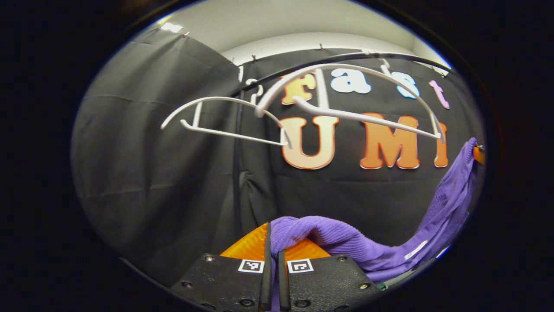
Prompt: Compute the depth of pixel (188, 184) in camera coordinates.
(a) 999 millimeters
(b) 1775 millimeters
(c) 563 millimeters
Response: c

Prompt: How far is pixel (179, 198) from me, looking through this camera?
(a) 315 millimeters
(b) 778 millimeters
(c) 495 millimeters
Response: c

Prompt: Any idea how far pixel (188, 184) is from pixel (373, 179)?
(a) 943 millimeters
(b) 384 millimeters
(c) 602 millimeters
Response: a

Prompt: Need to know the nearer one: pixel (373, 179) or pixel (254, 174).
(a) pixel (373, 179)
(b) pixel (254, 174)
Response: a

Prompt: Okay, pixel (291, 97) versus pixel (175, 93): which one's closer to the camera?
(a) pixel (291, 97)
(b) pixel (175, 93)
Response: b

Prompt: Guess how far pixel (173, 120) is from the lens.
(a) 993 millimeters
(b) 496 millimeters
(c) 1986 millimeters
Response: b

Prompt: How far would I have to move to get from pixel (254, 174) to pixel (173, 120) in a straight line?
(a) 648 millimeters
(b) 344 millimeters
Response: a

